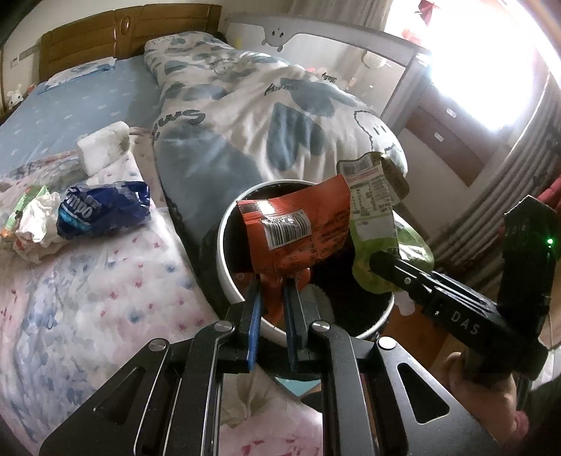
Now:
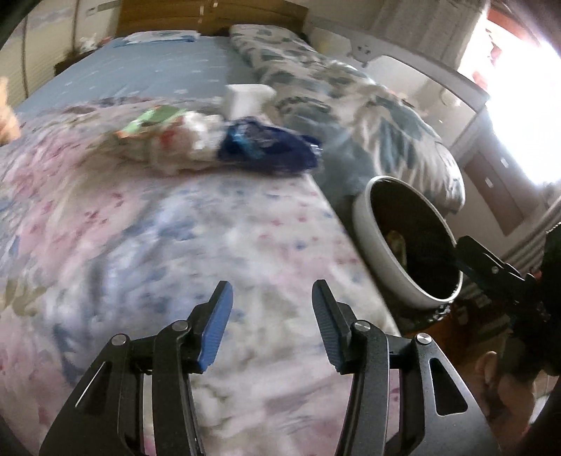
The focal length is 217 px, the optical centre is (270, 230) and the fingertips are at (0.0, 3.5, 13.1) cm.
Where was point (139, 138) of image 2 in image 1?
[12, 236]
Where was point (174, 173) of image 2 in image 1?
[40, 261]
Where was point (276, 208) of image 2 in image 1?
[111, 278]
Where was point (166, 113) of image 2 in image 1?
[29, 199]
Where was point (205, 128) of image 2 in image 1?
[44, 213]
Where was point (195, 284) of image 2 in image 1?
[63, 366]
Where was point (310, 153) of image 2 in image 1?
[134, 204]
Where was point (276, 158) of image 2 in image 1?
[103, 223]
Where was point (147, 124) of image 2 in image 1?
[19, 215]
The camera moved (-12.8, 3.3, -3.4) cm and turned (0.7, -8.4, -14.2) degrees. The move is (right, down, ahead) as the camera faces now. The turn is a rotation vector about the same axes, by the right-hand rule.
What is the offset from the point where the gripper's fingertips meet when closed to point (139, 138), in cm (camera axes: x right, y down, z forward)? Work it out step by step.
In image 1: (12, 236)
Lens distortion: too large to triangulate
Estimated depth ≈ 17.6 cm
Right of the camera ≈ -13.3 cm
Down from the camera ≈ -9.3 cm
Offset = (right, down, depth) − fingertips = (-13.3, -9.3, 17.6) − (0.0, 3.5, 13.1) = (-13.3, -12.8, 4.5) cm
Would the fingertips close on that exact spot? no
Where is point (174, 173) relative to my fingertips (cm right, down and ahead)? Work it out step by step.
In image 1: (40, 261)
Lens distortion: too large to triangulate
Estimated depth ≈ 19.5 cm
Right of the camera ≈ -9.5 cm
Down from the camera ≈ -5.7 cm
Offset = (right, down, depth) − fingertips = (-9.5, -5.7, 19.5) − (0.0, 3.5, 13.1) = (-9.5, -9.2, 6.4) cm
Would the fingertips close on that exact spot? no
